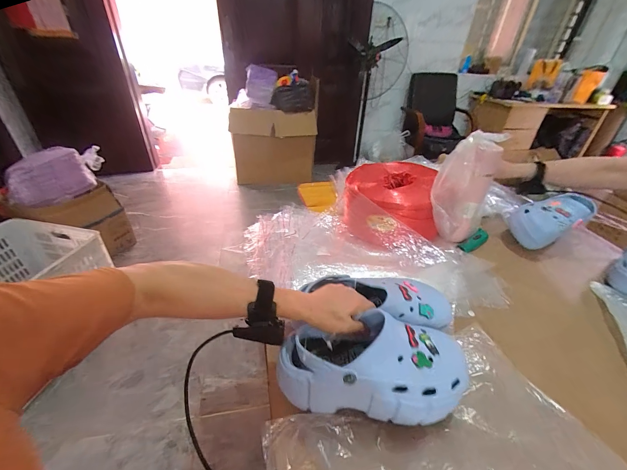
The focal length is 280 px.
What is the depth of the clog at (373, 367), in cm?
37.8
